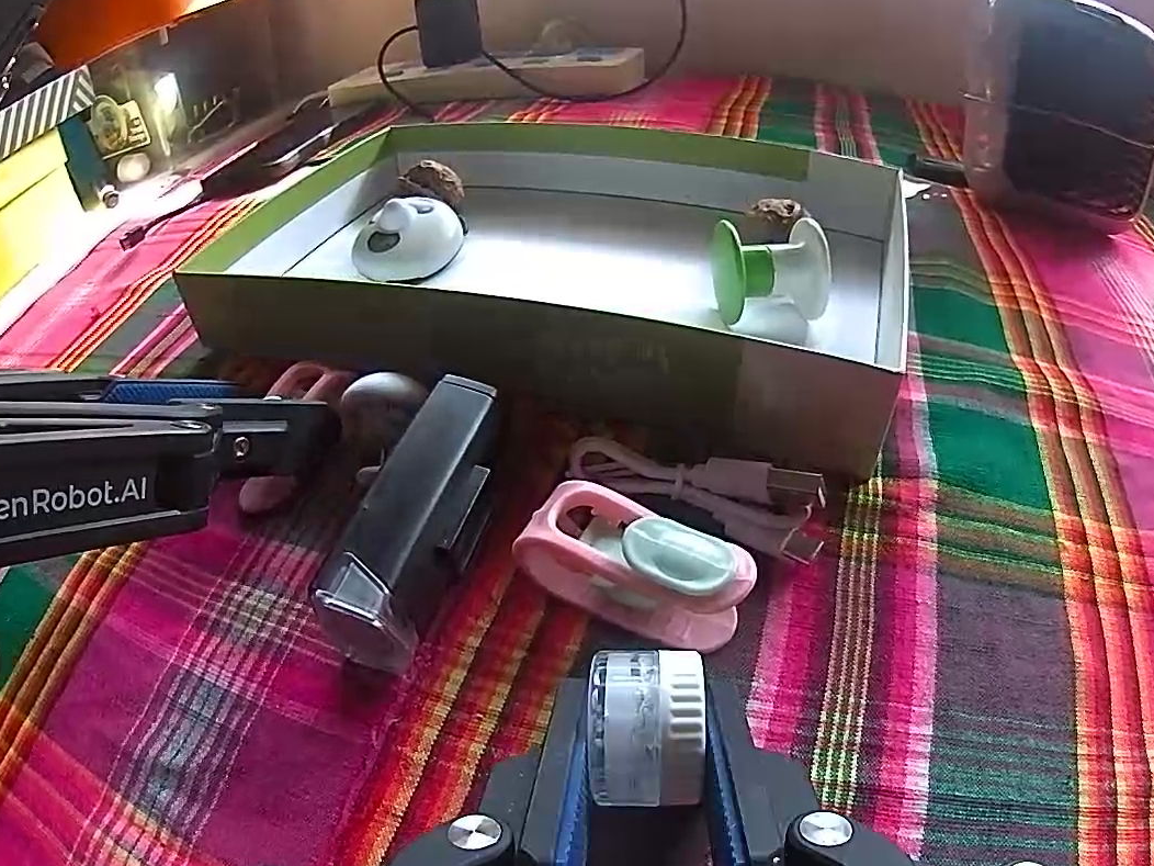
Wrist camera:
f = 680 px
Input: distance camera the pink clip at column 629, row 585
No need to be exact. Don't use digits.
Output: thirteen centimetres
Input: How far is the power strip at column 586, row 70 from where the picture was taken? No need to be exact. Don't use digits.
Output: forty centimetres
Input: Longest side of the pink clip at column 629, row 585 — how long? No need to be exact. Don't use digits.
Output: four centimetres
